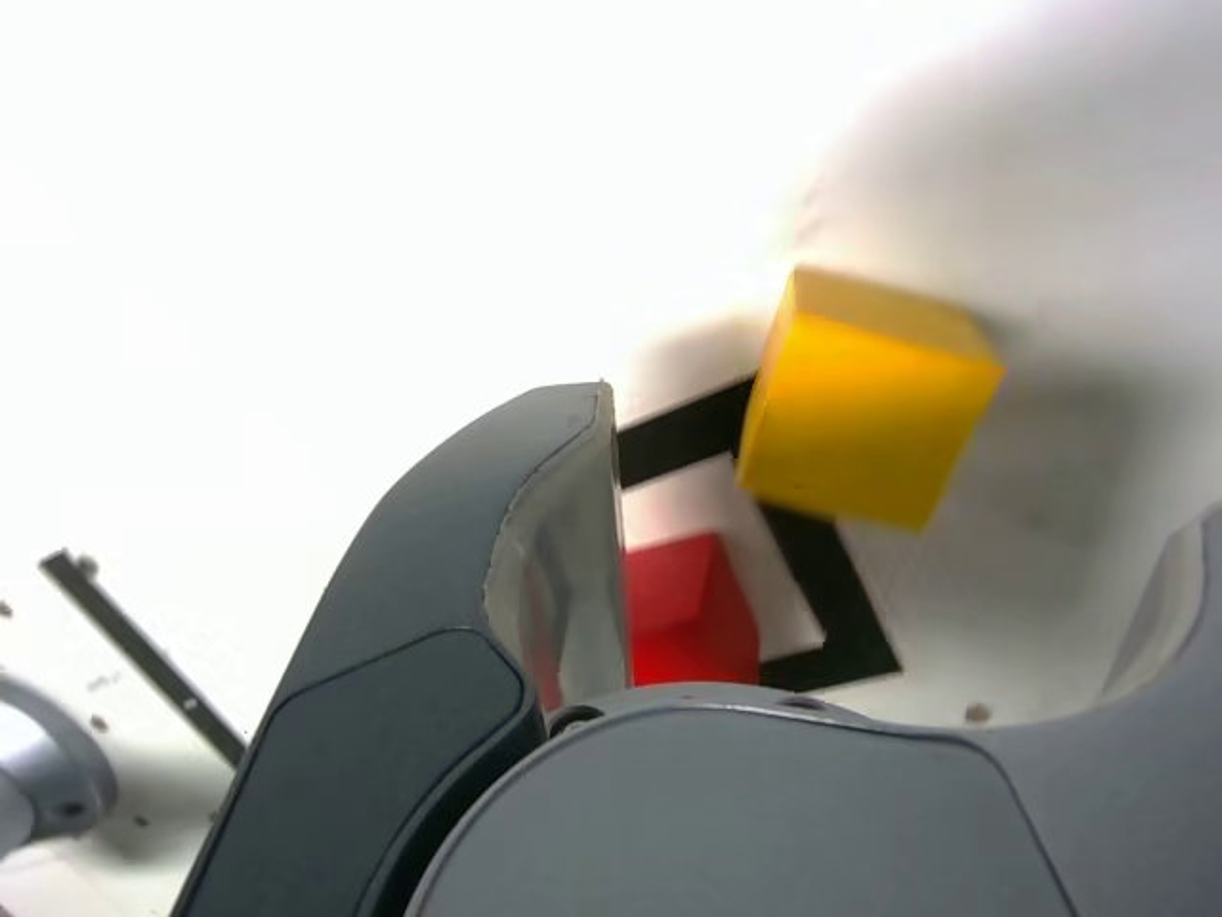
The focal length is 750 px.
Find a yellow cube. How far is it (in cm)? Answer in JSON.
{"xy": [875, 383], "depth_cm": 14.3}
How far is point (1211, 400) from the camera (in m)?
0.169
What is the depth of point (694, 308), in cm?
18.6
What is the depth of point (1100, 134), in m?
0.150
